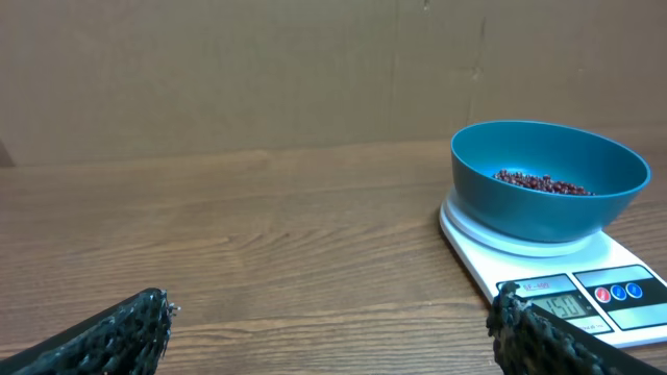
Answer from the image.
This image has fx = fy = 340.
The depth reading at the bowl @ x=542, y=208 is 10.8 inches.
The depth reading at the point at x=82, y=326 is 2.7 inches.
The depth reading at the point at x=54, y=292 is 13.1 inches.
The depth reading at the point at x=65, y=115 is 22.0 inches.
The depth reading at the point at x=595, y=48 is 23.0 inches.
